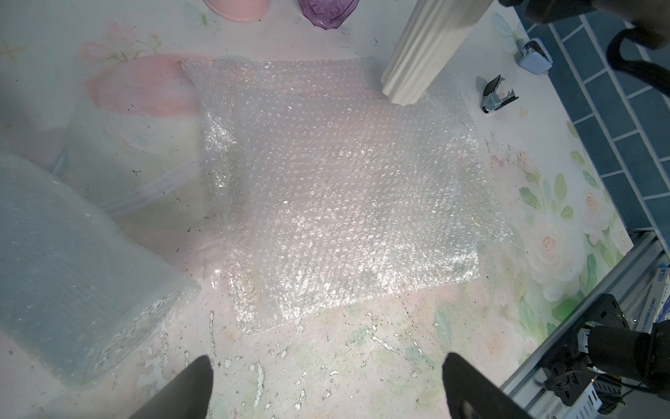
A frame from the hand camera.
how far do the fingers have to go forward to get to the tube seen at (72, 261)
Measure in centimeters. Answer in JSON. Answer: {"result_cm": 7.0}
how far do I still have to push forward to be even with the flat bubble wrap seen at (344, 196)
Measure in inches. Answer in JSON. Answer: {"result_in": 8.7}
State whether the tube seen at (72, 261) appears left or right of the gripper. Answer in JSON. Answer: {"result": "left"}
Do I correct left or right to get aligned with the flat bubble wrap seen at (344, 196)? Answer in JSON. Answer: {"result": "right"}
